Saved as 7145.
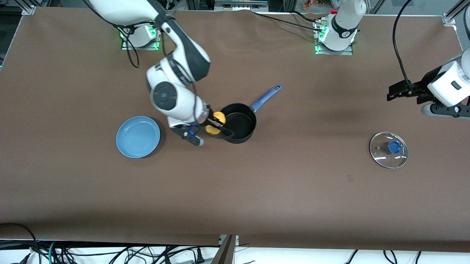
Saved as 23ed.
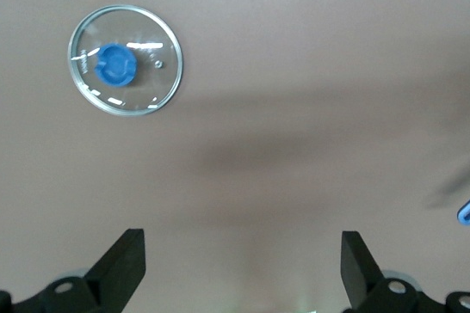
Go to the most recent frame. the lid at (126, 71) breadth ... 176 millimetres
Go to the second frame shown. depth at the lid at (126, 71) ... 487 millimetres
